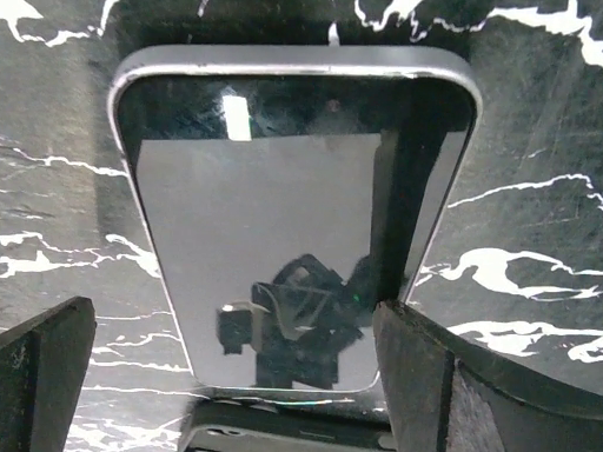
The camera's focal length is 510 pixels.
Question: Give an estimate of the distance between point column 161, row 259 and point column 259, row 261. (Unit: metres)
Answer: ~0.027 m.

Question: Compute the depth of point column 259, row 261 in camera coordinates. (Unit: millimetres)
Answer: ~138 mm.

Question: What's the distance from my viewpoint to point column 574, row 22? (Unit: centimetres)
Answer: ~9.7 cm.

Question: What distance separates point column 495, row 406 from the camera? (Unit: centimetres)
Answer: ~7.8 cm.

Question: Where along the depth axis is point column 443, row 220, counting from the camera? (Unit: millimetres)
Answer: ~137 mm.

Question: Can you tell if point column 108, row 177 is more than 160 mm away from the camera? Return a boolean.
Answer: False

